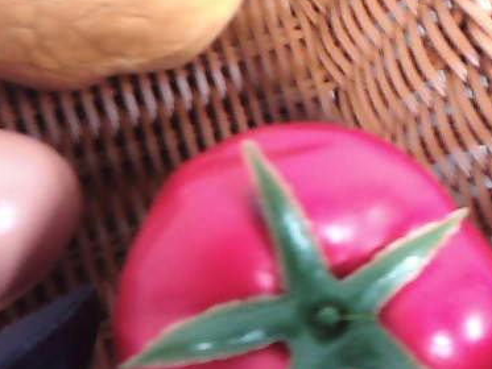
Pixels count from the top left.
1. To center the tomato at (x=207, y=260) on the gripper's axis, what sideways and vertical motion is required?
Left 21 mm, up 18 mm
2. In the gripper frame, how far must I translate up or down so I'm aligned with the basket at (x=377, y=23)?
Up 47 mm
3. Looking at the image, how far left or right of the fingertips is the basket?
Right 15 mm
